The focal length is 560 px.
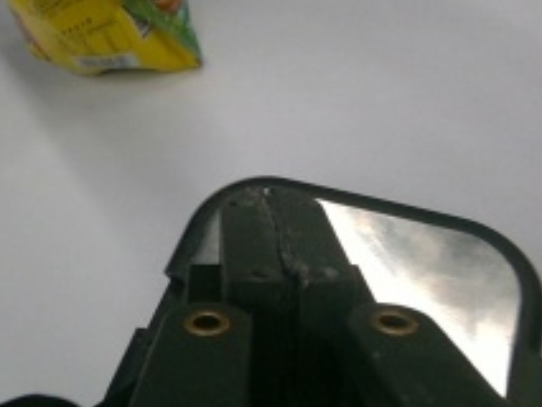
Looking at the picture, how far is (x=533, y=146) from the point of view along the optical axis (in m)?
0.22

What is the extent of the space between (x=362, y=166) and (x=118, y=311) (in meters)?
0.11

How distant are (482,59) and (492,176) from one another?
0.06m

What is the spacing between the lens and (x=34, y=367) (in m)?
0.20

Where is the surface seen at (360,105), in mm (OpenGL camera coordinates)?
(38, 43, -247)

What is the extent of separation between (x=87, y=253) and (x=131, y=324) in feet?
0.13

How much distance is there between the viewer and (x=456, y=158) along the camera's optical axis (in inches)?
8.87

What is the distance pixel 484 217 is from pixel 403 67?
82mm

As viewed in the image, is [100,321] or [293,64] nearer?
[100,321]

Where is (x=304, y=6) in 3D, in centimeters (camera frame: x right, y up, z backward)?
(1.6, 10.2, -28.8)

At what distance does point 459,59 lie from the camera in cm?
25.2

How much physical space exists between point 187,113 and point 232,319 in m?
0.20

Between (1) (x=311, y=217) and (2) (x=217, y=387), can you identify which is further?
(1) (x=311, y=217)

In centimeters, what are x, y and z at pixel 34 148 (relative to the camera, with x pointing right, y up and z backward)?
(-11.6, 2.7, -26.3)

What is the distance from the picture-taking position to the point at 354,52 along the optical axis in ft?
0.87

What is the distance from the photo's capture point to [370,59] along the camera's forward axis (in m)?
0.26

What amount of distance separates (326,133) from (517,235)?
0.09 meters

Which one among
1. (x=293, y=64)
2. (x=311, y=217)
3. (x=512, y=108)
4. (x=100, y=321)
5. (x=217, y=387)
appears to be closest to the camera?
(x=217, y=387)

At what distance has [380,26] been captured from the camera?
27.1 centimetres

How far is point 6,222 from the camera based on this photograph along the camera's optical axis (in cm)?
24.2

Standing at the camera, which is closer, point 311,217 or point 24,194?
point 311,217

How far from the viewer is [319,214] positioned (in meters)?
0.11

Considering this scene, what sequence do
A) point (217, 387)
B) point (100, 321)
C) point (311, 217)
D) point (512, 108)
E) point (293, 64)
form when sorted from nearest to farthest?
point (217, 387) < point (311, 217) < point (100, 321) < point (512, 108) < point (293, 64)
